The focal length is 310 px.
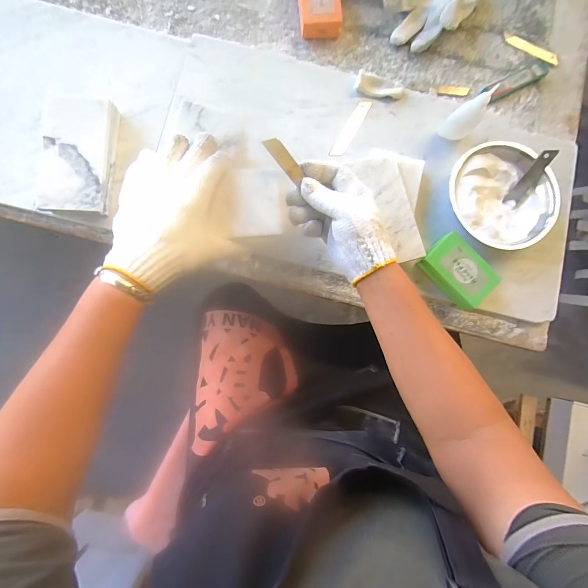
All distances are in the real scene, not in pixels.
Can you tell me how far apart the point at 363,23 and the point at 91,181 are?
0.473 m

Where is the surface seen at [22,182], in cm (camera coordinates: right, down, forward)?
(-37.3, -15.3, 43.0)

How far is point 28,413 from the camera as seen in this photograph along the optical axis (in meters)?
0.231

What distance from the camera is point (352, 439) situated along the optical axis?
0.388 meters

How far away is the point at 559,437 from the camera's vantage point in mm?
1273

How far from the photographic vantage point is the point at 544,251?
1.515ft

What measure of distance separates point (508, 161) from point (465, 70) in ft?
0.578

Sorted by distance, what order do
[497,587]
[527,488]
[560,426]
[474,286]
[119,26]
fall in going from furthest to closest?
[560,426], [119,26], [474,286], [527,488], [497,587]

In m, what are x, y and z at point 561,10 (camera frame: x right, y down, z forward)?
(0.443, -0.471, 0.520)

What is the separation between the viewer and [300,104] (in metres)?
0.466

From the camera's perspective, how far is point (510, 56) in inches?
19.57

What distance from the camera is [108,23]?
461 mm

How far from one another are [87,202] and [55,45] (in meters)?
0.264

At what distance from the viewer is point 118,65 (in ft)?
1.486

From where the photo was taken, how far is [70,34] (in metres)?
0.455

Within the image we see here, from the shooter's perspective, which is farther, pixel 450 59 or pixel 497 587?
pixel 450 59

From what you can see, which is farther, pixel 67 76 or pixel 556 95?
pixel 556 95

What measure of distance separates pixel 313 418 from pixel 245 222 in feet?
1.059

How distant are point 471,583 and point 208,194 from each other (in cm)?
35.9

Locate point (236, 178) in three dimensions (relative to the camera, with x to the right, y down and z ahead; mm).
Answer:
(-63, -127, 343)

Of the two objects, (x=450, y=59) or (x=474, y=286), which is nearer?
(x=474, y=286)

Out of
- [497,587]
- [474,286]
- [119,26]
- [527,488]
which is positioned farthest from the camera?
[119,26]

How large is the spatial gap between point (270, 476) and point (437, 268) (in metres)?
0.326
